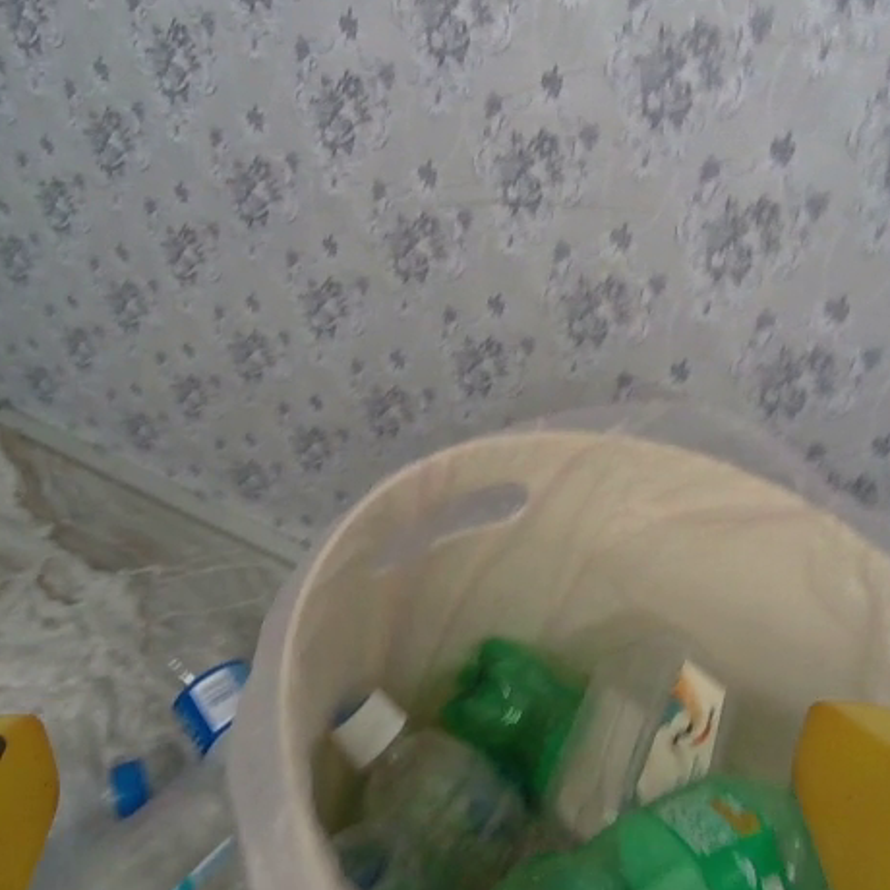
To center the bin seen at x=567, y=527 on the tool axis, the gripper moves 7.4 centimetres to the right and 11.8 centimetres down.
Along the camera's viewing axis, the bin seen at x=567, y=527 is 37.3 centimetres out.
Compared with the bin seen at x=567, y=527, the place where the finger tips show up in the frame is lower.
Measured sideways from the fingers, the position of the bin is 7.4 centimetres to the right.
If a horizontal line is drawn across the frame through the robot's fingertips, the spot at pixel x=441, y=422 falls above it.
